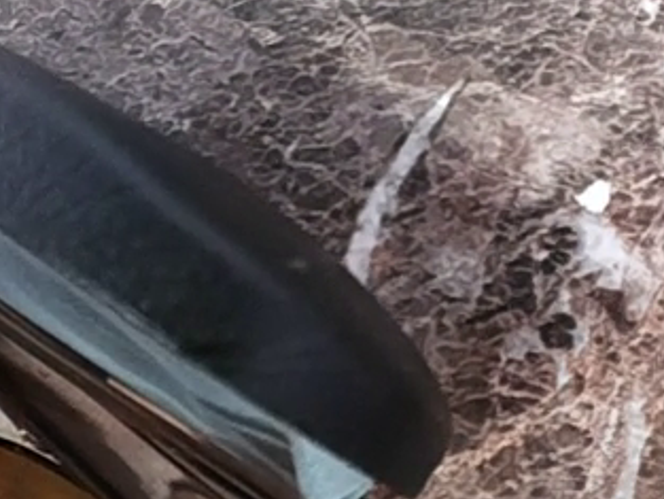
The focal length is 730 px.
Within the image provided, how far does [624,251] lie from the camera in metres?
0.109

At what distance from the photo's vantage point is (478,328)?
0.112 m

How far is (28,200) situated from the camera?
0.171ft

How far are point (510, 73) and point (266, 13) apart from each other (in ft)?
0.166

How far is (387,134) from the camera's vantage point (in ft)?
0.414

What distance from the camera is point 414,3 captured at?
0.435ft

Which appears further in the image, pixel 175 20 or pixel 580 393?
pixel 175 20

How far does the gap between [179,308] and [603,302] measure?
0.079m

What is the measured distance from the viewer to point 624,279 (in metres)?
0.108

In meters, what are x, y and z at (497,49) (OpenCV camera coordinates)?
(0.030, -0.036, 0.125)

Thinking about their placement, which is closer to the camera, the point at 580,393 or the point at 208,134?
the point at 580,393

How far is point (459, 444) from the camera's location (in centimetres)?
10.8

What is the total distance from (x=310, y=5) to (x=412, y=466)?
10.8 centimetres

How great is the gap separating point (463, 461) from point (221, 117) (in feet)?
0.252

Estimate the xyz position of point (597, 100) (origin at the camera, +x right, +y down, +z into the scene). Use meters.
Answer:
(0.045, -0.026, 0.117)

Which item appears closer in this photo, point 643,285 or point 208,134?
point 643,285

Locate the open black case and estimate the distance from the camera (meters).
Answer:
[111, 202], 0.051 meters

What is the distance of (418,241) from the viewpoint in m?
0.119
